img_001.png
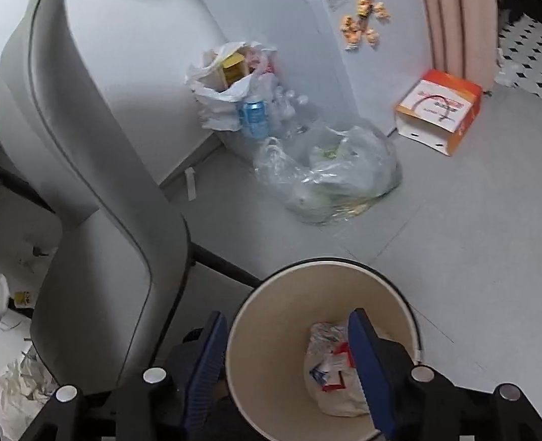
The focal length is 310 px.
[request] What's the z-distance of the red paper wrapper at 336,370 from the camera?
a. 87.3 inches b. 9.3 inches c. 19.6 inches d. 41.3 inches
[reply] c
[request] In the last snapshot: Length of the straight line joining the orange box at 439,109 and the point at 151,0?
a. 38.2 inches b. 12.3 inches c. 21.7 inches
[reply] a
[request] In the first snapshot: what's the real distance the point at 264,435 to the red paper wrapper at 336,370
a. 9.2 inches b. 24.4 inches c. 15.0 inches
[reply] a
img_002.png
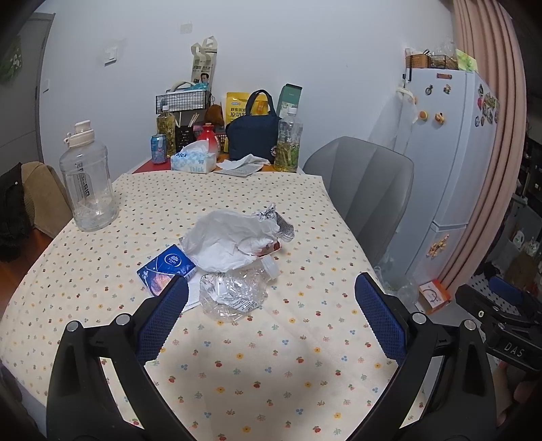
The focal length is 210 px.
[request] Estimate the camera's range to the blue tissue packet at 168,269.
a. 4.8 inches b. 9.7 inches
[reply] b
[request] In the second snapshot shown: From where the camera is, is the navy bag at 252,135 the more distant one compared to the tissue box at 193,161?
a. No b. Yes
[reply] b
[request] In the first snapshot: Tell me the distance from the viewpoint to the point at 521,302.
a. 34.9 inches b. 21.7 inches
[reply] b
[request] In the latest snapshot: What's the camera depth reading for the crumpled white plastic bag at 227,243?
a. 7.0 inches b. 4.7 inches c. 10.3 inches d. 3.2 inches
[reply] c
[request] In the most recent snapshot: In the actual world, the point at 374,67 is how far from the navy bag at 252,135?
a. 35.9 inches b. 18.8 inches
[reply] a
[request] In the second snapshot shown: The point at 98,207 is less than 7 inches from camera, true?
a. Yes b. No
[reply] b
